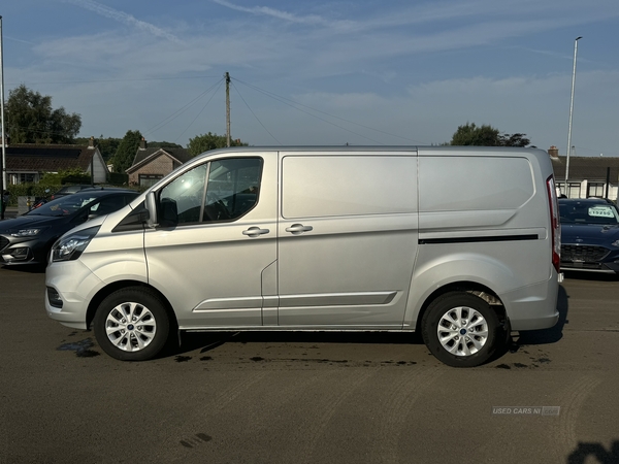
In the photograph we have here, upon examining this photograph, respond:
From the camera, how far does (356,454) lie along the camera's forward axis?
3996 millimetres

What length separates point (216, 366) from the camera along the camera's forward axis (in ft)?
19.1

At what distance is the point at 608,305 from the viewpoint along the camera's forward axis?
8.96m

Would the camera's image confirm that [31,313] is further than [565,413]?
Yes

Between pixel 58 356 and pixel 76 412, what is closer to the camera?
pixel 76 412

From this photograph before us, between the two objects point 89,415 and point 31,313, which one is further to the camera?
point 31,313

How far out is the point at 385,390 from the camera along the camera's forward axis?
5.21 metres

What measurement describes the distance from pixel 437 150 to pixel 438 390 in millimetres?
2306

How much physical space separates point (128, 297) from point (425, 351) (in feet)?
10.5

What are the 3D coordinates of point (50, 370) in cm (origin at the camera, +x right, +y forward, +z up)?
(-252, 566, -135)

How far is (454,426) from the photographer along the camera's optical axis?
4.45m

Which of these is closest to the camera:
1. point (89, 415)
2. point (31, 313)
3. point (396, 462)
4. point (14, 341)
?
point (396, 462)

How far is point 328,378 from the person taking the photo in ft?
18.0

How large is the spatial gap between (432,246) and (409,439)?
6.79ft

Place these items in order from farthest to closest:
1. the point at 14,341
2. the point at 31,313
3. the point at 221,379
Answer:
the point at 31,313, the point at 14,341, the point at 221,379

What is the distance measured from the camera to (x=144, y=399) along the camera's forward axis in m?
4.93

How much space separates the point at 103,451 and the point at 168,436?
1.49 feet

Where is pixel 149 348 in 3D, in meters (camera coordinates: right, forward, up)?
(-1.61, 5.85, -1.17)

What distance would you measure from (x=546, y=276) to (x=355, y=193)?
6.69ft

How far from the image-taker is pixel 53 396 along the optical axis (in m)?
4.99

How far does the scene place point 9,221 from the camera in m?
11.1

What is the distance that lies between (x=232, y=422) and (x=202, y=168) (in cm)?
257

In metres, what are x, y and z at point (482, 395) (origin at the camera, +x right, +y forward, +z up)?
(1.51, 5.09, -1.43)
